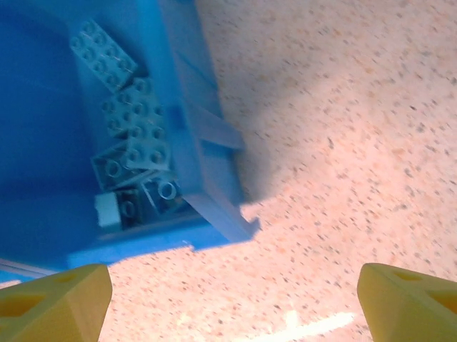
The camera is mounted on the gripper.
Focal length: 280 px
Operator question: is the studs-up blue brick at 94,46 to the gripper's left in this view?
Yes.
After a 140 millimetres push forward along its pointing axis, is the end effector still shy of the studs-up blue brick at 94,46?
Yes.
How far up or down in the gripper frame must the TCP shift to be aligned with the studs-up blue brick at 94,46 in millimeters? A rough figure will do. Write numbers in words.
Up by sixty-five millimetres.
